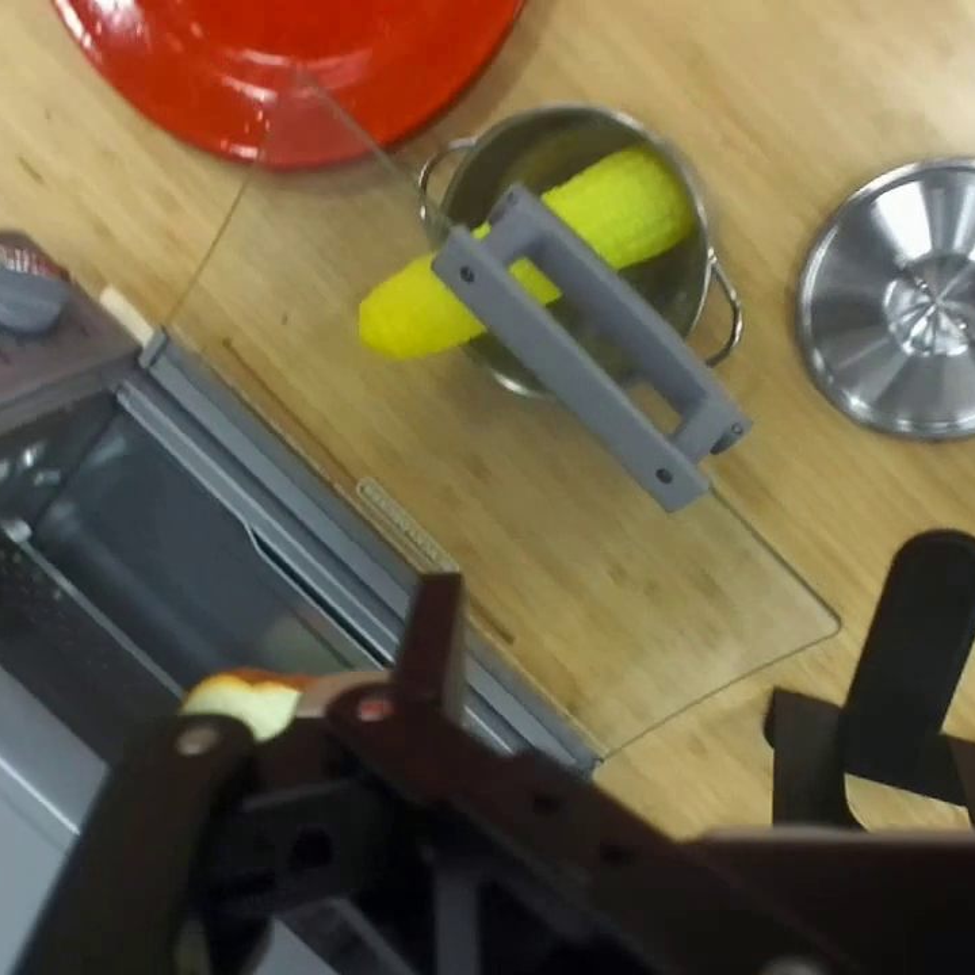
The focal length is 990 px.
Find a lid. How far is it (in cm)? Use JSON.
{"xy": [944, 286], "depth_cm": 42.5}
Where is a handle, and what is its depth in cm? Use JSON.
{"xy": [457, 144], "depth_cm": 45.9}
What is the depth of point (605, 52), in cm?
43.2
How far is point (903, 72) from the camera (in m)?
0.41
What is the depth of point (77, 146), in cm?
50.8
